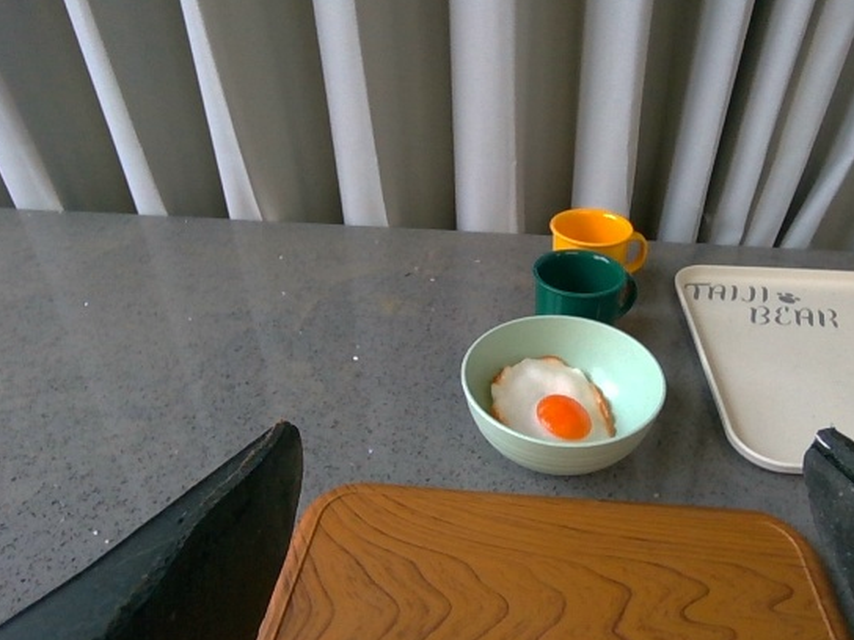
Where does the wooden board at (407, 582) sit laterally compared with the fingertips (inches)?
2.1 in to the left
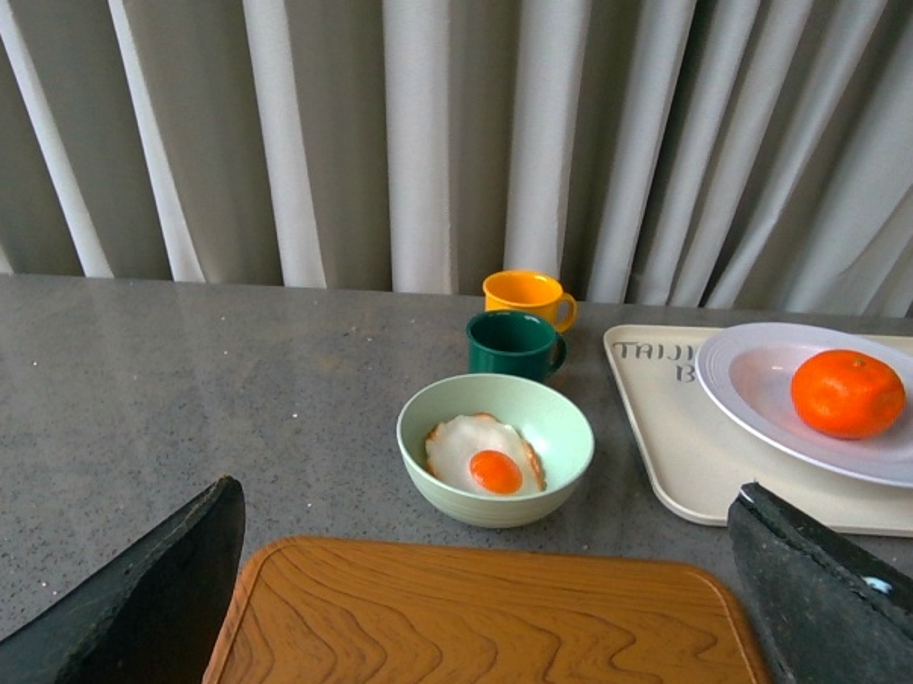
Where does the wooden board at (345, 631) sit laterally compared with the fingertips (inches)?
2.1 in to the left
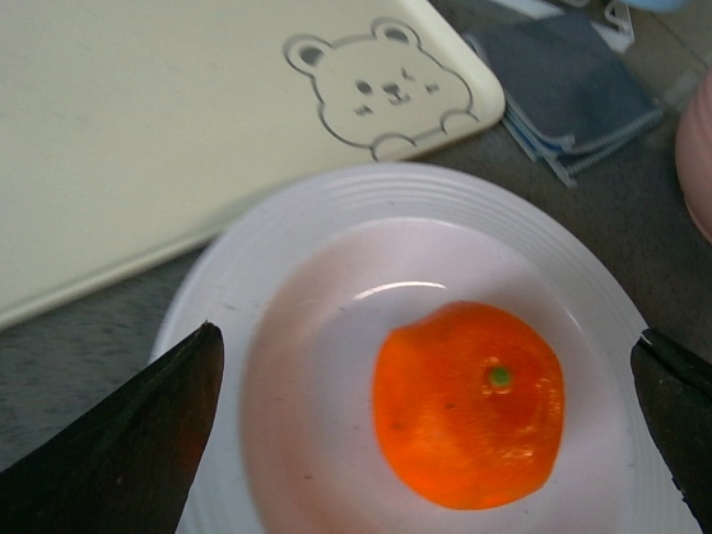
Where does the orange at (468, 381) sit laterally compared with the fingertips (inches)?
0.9 in to the right
